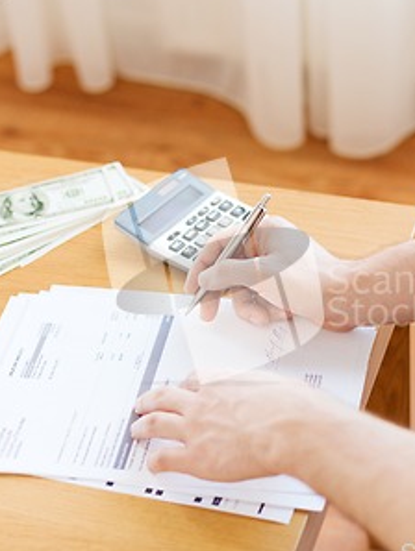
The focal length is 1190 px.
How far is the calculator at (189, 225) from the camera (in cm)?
122.9
